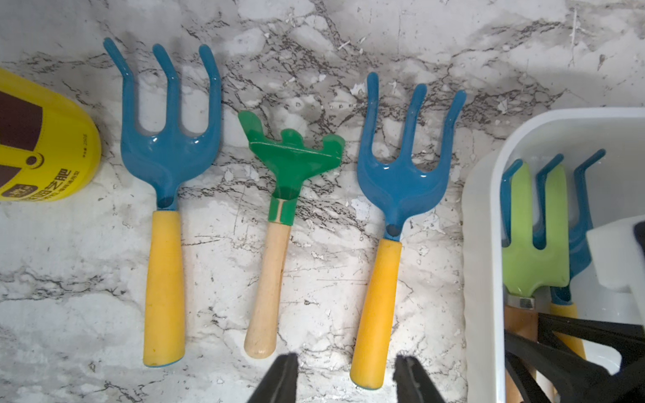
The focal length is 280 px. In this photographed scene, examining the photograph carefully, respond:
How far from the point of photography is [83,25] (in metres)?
0.234

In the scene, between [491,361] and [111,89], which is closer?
[491,361]

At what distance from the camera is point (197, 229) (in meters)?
0.228

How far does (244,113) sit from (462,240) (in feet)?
0.648

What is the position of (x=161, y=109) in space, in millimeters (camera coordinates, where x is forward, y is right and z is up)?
(231, -123, 66)

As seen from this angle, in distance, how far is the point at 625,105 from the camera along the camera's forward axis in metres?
0.226

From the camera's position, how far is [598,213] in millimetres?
223

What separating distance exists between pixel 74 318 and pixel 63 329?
0.036 ft

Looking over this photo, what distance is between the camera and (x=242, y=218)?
0.746 feet

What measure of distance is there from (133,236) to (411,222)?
0.711 ft

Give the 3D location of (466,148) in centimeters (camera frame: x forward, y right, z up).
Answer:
(22.7, 12.0, 4.1)

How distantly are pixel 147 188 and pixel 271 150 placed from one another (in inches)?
3.95

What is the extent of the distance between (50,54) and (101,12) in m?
0.048

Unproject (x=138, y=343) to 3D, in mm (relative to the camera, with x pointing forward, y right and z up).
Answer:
(226, -139, -102)

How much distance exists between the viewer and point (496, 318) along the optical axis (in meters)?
0.156

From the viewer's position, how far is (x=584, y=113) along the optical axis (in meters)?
0.157

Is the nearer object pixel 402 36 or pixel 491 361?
pixel 491 361

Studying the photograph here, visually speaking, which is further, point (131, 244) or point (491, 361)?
point (131, 244)

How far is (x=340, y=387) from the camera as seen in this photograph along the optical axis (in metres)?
0.222

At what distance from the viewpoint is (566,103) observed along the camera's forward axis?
0.227m

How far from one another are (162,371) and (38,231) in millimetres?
135
